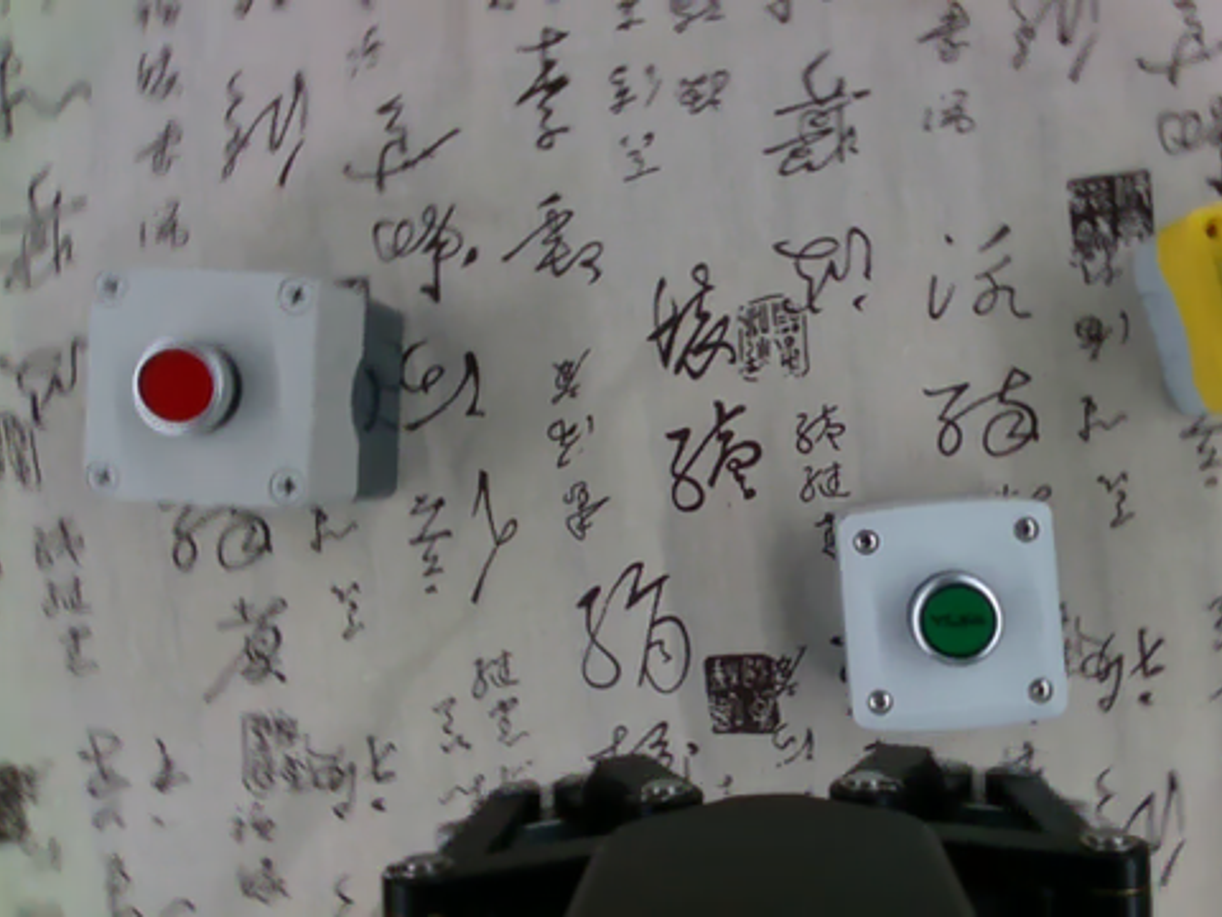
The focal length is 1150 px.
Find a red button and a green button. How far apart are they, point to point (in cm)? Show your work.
Red button: pixel (179, 383), depth ≈ 35.3 cm
Green button: pixel (958, 615), depth ≈ 36.1 cm
Offset across the image ≈ 25.0 cm
Depth offset = 36.1 − 35.3 = 0.8 cm
Total distance = √(offset across the image² + depth offset²) = √(25.0² + 0.8²) = 25.0 cm
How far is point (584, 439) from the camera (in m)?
0.445
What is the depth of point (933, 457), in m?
0.442
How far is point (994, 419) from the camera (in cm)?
44.1
